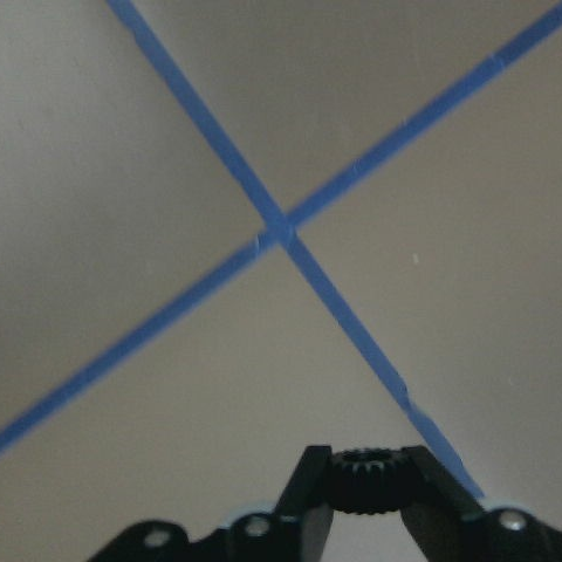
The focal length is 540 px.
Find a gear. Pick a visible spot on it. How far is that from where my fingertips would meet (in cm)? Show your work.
Where the fingertips would meet: pixel (365, 477), depth ≈ 16.0 cm
Gear: pixel (371, 480), depth ≈ 13.4 cm
Ahead = object depth − fingertip depth = 13.4 − 16.0 = -2.6 cm
Right of the fingertips ≈ 0.0 cm
Down from the fingertips ≈ -0.8 cm
Distance = √(ahead² + right² + down²) = √((-2.6)² + 0.0² + (-0.8)²) = 2.7 cm
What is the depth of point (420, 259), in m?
0.286
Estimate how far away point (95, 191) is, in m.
0.275
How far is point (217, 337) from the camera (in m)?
0.286
